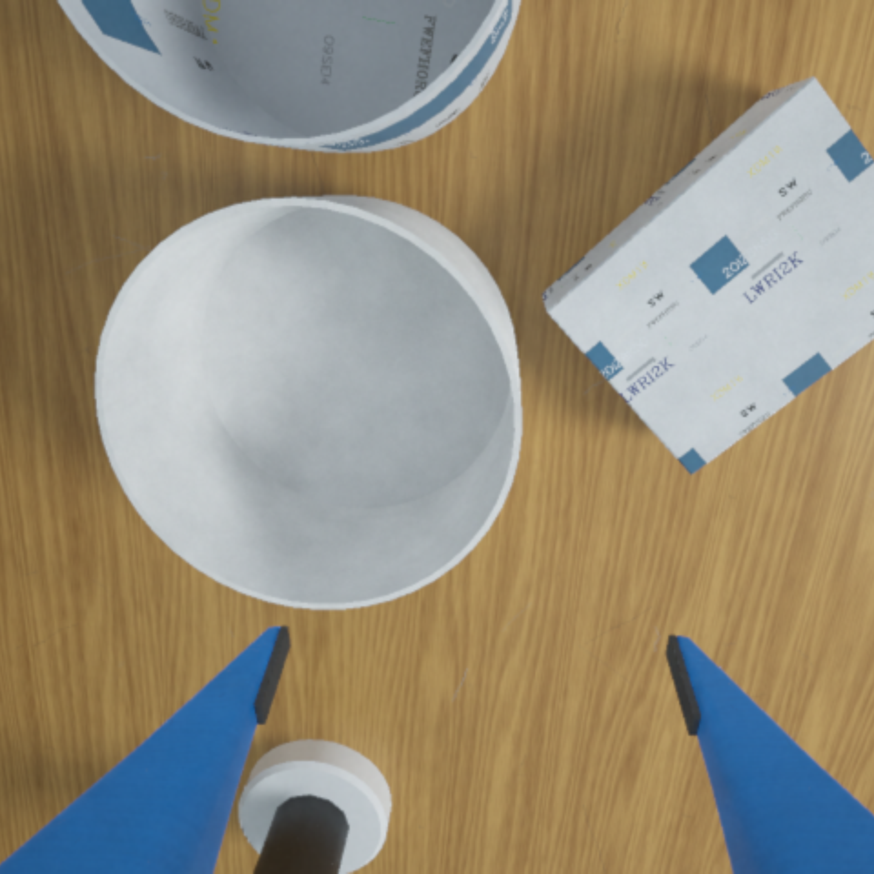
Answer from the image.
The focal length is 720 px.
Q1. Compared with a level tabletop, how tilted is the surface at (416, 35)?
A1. 0 deg

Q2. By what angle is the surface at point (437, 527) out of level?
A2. 90 deg

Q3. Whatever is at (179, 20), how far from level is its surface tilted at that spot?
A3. 88 deg

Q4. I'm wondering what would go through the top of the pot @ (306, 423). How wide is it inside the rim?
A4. 154 mm

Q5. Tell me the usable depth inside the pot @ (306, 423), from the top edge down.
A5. 91 mm

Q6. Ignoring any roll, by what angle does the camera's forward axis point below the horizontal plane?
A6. 70 deg

